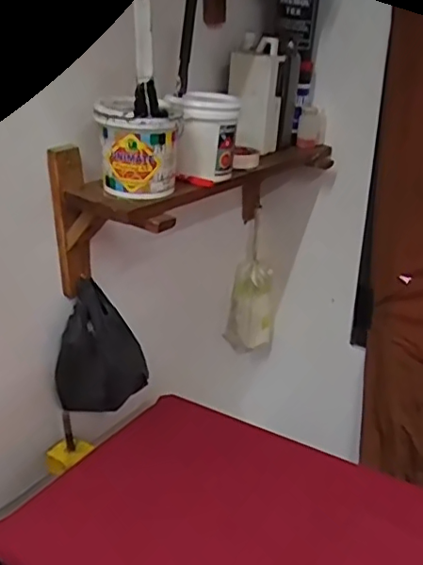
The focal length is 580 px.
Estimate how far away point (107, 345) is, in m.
0.978
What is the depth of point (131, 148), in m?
0.793
